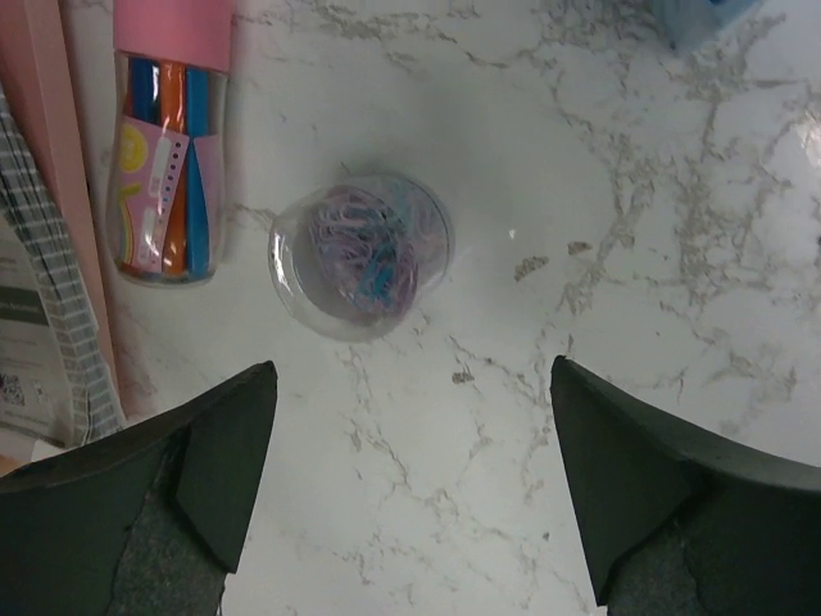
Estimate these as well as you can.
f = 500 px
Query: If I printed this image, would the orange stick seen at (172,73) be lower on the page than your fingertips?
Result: No.
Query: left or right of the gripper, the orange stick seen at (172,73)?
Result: From what I can see, left.
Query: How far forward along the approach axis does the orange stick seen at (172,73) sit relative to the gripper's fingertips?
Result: The orange stick seen at (172,73): 113 mm.
